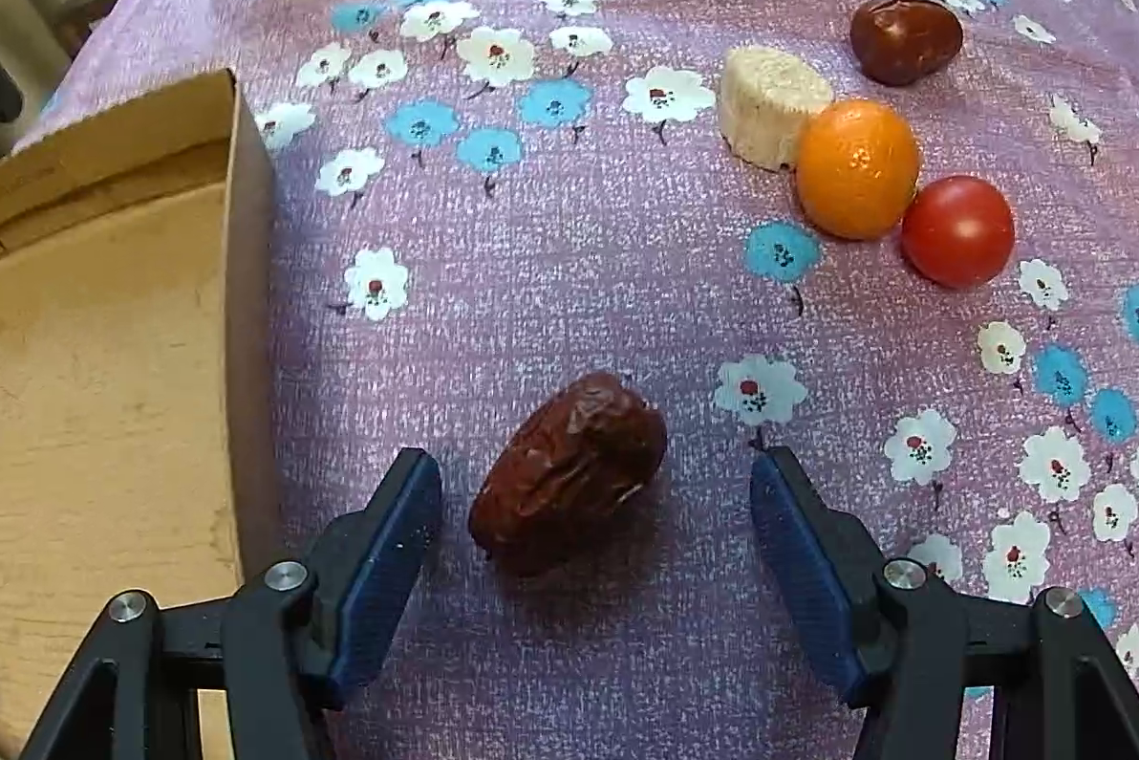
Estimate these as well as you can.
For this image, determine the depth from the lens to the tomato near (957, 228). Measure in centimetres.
Estimated at 12.7 centimetres.
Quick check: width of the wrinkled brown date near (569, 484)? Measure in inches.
Somewhere near 0.9 inches.
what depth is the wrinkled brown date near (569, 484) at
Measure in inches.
Close to 4.0 inches.
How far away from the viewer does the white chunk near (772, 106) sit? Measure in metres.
I'd say 0.143 metres.
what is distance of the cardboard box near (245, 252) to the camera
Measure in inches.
It's 4.8 inches away.
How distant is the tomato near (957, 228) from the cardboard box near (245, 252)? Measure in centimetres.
Roughly 17.4 centimetres in a straight line.
